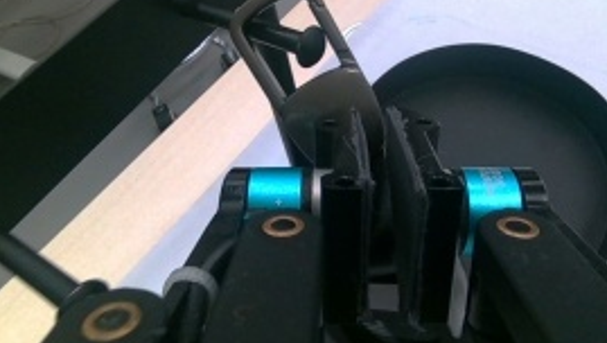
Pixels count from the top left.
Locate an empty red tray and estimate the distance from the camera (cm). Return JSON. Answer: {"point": null, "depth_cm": null}
How much distance separates the camera from the oval tray at (540, 136) in cm? Return JSON. Answer: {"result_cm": 28.8}
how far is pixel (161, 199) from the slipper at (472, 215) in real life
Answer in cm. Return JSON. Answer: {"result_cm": null}
